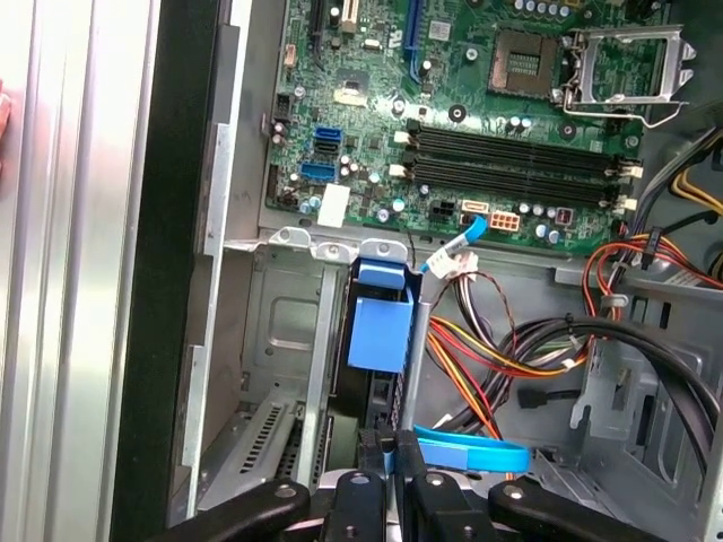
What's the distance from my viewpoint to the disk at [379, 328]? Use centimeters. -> The depth is 16.4 cm.
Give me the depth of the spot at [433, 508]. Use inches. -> Maybe 3.7 in.
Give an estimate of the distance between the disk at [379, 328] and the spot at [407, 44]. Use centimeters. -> About 20.5 cm, straight-line.
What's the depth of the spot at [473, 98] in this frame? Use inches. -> Looks like 11.6 in.
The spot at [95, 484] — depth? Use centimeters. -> It's roughly 33.6 cm from the lens.
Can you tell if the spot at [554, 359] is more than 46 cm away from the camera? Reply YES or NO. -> NO
